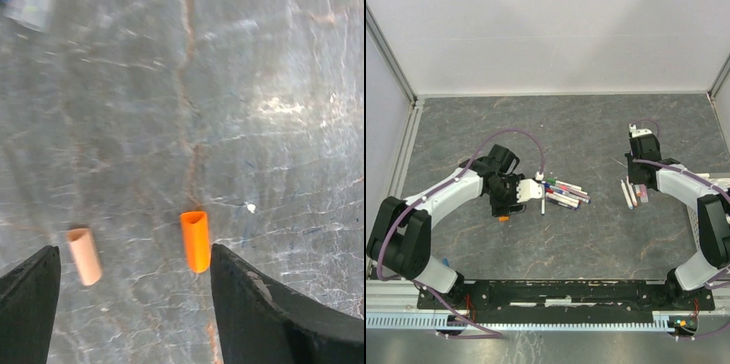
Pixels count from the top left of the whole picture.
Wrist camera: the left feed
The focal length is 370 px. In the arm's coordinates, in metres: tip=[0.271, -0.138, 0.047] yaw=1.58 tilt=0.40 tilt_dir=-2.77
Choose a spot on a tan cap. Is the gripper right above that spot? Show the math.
Tan cap: at (84, 256)
Spot straight below the gripper: (146, 205)
Gap right in the picture ≈ -0.030 m
Gap up in the picture ≈ -0.027 m
Picture right, in the arm's axes = (cos(yaw), sin(yaw)) = (cos(1.58), sin(1.58)) = (-0.009, 1.000)
Picture up, in the arm's axes = (-sin(yaw), cos(yaw)) = (-1.000, -0.009)
Move = gap right × picture right + gap up × picture up = -0.030 × (-0.009, 1.000) + (-0.027) × (-1.000, -0.009) = (0.027, -0.030) m
Target = tip + move = (0.271, -0.138) + (0.027, -0.030) = (0.298, -0.168) m
Length of the move = √(0.027² + (-0.030)²) = 0.040 m
Lined up (within 0.02 m)? 0.040 ≥ 0.02, so no
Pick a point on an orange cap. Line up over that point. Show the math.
Orange cap: at (195, 240)
Spot straight below the gripper: (146, 205)
Gap right in the picture ≈ 0.025 m
Gap up in the picture ≈ -0.013 m
Picture right, in the arm's axes = (cos(yaw), sin(yaw)) = (cos(1.58), sin(1.58)) = (-0.009, 1.000)
Picture up, in the arm's axes = (-sin(yaw), cos(yaw)) = (-1.000, -0.009)
Move = gap right × picture right + gap up × picture up = 0.025 × (-0.009, 1.000) + (-0.013) × (-1.000, -0.009) = (0.013, 0.025) m
Target = tip + move = (0.271, -0.138) + (0.013, 0.025) = (0.284, -0.113) m
Length of the move = √(0.013² + 0.025²) = 0.028 m
Lined up before moving (within 0.02 m)? 0.028 ≥ 0.02, so no
